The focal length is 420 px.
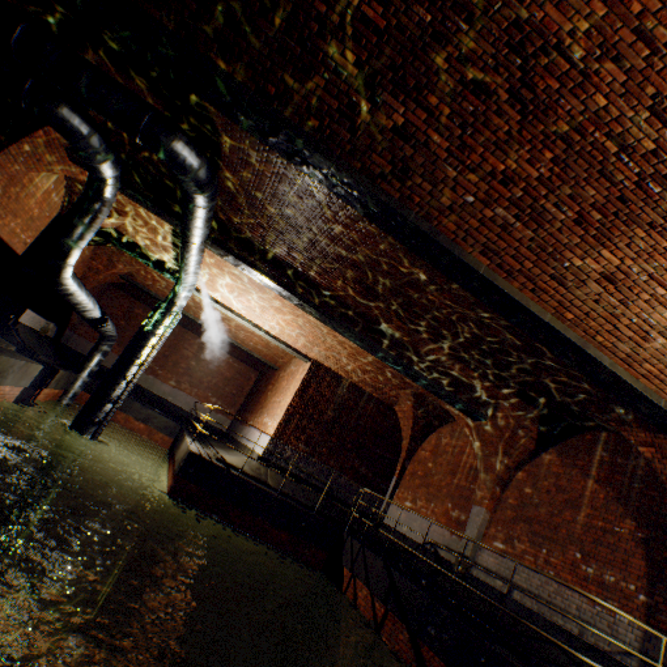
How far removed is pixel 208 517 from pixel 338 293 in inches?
271

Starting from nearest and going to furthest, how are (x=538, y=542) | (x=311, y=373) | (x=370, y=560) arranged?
(x=538, y=542), (x=370, y=560), (x=311, y=373)

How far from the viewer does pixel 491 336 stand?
8181 millimetres

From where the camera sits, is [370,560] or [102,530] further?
[102,530]

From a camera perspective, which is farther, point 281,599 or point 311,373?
point 311,373

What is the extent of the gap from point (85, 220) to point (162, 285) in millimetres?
9643

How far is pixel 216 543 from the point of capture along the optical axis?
1114 cm

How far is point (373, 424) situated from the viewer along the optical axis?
15672 millimetres

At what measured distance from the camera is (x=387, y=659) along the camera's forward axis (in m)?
8.49

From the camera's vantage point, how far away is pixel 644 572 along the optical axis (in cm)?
765

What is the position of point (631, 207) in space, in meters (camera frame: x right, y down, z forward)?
(3.10, -1.33, 4.39)

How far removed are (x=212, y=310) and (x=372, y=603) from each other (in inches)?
479

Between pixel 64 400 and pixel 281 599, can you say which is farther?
pixel 64 400

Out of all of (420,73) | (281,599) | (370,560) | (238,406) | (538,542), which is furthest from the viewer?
(238,406)

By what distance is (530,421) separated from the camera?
10643 mm

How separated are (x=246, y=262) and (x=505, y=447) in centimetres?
817

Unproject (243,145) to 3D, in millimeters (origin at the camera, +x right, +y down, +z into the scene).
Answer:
(-1384, -2884, 6282)

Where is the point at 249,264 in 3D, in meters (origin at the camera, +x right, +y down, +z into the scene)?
(-2.00, -1.63, 9.75)

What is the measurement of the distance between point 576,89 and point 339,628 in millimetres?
11497

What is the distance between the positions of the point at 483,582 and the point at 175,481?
7.95 m

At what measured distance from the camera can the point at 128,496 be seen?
1923cm

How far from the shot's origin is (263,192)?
750 cm

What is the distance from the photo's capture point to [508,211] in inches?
198
